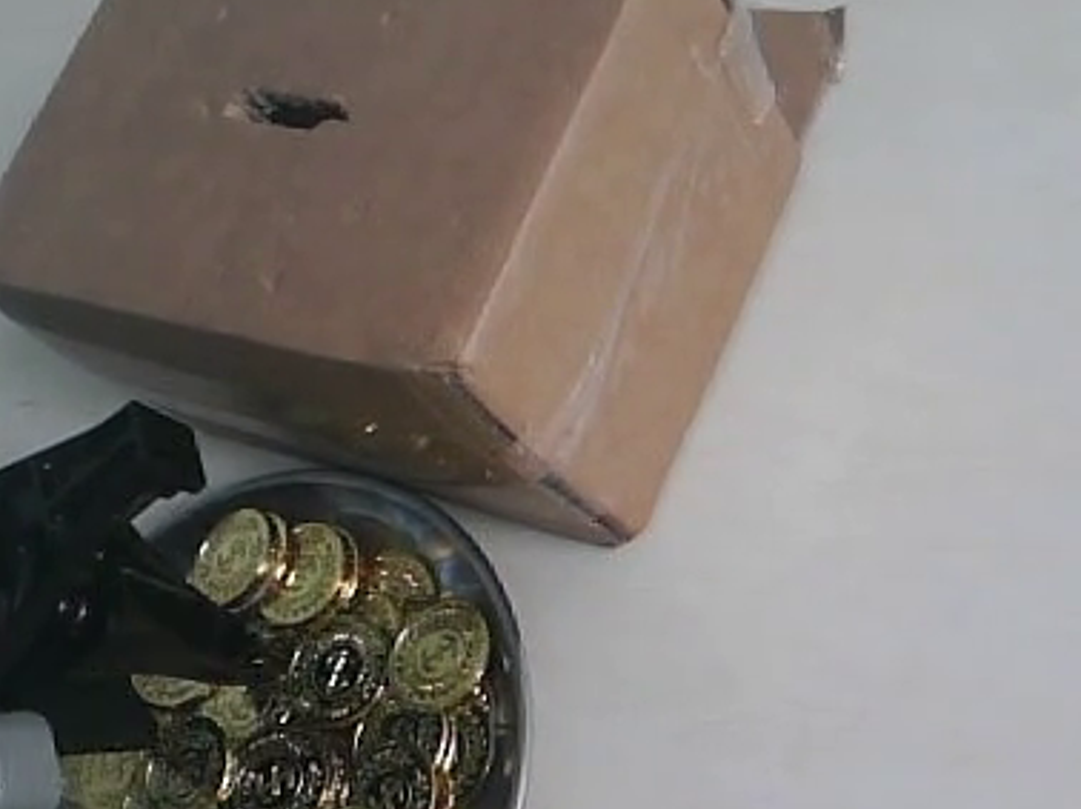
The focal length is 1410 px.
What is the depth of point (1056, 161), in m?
0.407
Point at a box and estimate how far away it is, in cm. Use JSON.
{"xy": [413, 198], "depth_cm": 35.1}
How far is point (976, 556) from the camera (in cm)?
37.1
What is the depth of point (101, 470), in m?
0.336
